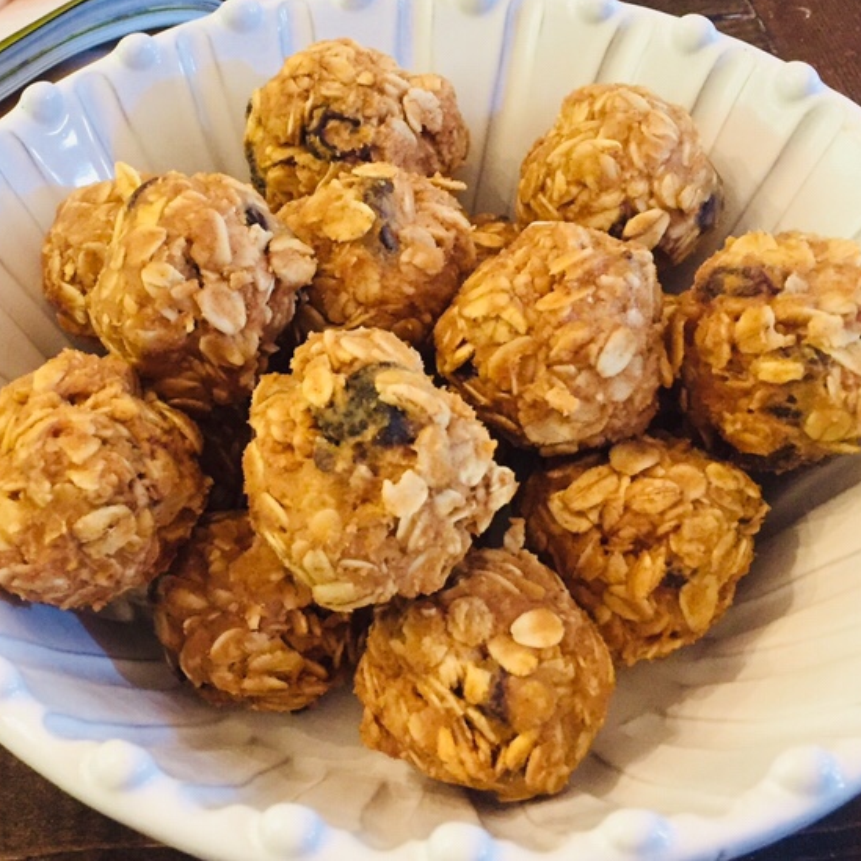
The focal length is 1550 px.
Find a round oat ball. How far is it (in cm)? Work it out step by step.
Position in the image: (366, 469)
Edge pixels: (308, 337), (421, 593)
Size in pixels = sqrt((421 - 308)^2 + (593 - 337)^2) = 280 px
Actual size ≈ 4.1 cm
Depth = focal length * actual size / size in pixels = 1550 * 4.1 / 280 = 22.7 cm
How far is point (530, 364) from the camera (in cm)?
24.2
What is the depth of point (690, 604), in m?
0.239
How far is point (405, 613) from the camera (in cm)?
23.5
